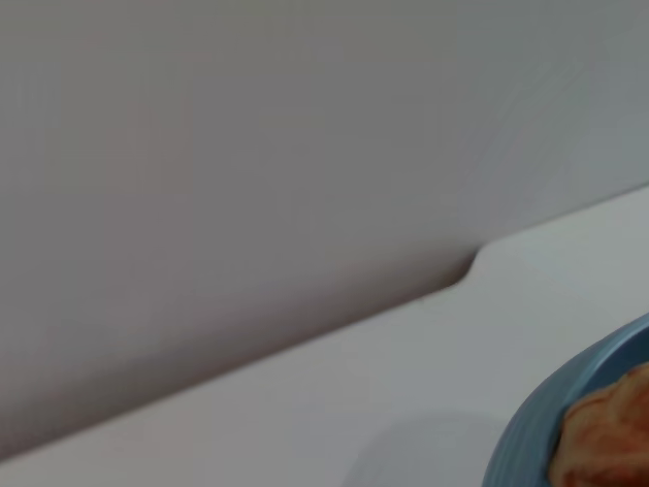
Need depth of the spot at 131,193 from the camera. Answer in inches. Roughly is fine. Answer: approx. 10 inches
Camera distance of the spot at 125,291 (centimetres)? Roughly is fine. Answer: approx. 29 centimetres
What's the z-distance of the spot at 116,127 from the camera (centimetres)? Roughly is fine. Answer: approx. 24 centimetres
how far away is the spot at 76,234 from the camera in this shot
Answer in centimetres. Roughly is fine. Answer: approx. 26 centimetres
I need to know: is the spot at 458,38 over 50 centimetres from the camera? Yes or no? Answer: no
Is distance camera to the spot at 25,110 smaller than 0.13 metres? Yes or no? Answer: no
